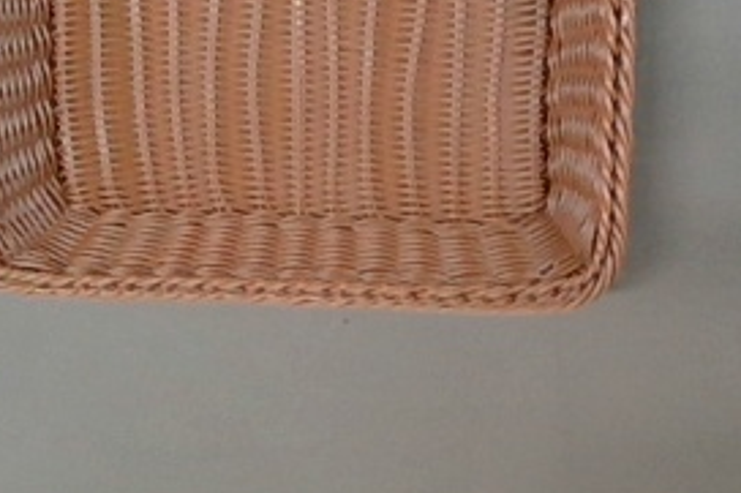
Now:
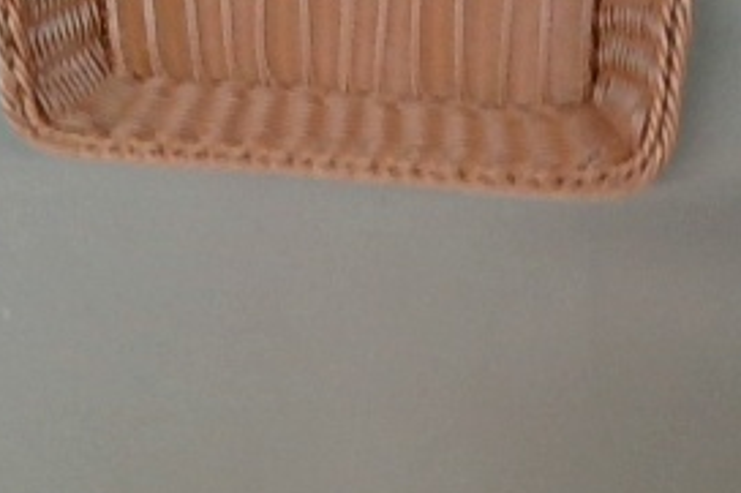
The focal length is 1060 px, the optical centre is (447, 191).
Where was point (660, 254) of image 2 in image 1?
[625, 361]
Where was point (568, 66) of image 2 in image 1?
[519, 179]
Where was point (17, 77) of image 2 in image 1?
out of view
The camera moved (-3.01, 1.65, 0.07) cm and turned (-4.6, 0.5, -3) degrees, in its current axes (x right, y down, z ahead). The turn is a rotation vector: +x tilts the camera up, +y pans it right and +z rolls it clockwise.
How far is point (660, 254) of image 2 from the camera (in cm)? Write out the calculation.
Same point in image 1: (625, 361)
Lens distortion: small
Without the rotation = (625, 361) rotated by (4.6, -0.5, 3) degrees = (607, 283)
Disparity in x = 607 - 660 = -53 px
Pixels from centre = 607 - 447 = 160 px
Depth = (focal length * move right - pixels from centre * move ahead) / disparity = (1060 * (-3.01) - 160 * 0.07) / (-53) = (-3190.6 - 11.2) / (-53) = -3201.8 / (-53) = 60.4 cm
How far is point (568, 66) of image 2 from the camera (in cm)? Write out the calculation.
Same point in image 1: (519, 179)
Lens distortion: small
Without the rotation = (519, 179) rotated by (4.6, -0.5, 3) degrees = (513, 97)
Disparity in x = 513 - 568 = -55 px
Pixels from centre = 513 - 447 = 66 px
Depth = (focal length * move right - pixels from centre * move ahead) / disparity = (1060 * (-3.01) - 66 * 0.07) / (-55) = (-3190.6 - 4.62) / (-55) = -3195.22 / (-55) = 58.1 cm
